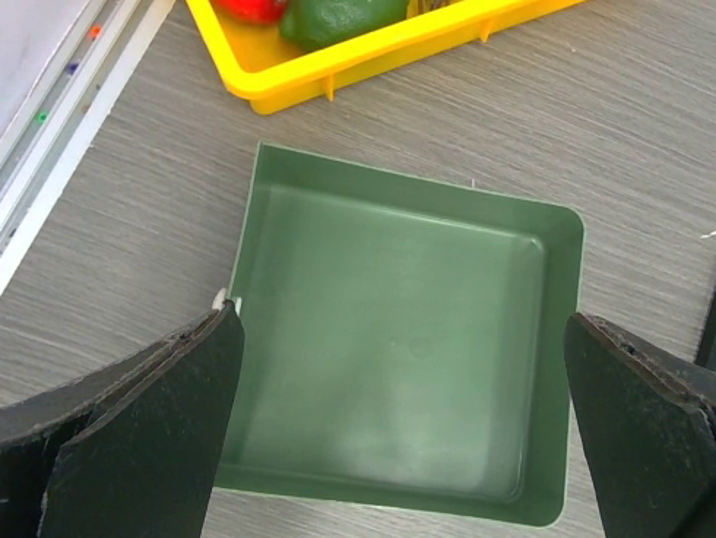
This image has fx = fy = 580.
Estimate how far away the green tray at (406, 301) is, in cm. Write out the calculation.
Actual size ~ 18.9 cm
Edges: (384, 504), (422, 180)
Size in the image = sqrt((422 - 384)**2 + (504 - 180)**2) = 326 px
Distance = focal length * actual size / size in the image = 580 * 18.9 / 326 = 33.6 cm
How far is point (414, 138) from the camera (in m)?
0.400
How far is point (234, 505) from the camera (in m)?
0.327
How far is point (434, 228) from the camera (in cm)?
38.4
